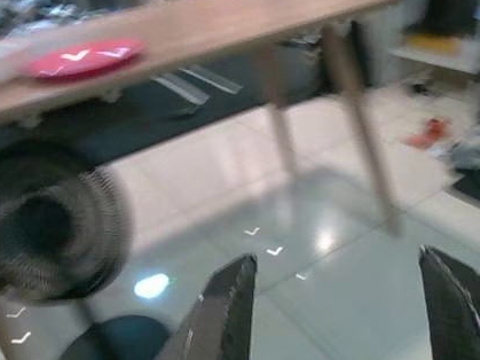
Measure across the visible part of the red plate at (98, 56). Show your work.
Real span: about 18.9 cm
Edges: (29, 73), (141, 47)
Span in the image = sqrt((141 - 29)^2 + (73 - 47)^2) = 115 px
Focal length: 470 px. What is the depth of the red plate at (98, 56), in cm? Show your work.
Depth = focal length * real span / span in the image = 470 * 18.9 / 115 = 77.2 cm
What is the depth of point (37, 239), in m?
0.824
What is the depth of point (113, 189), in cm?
90.5
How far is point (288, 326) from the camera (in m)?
1.136
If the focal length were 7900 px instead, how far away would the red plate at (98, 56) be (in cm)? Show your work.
Depth = focal length * real span / span in the image = 7900 * 18.9 / 115 = 1298.3 cm
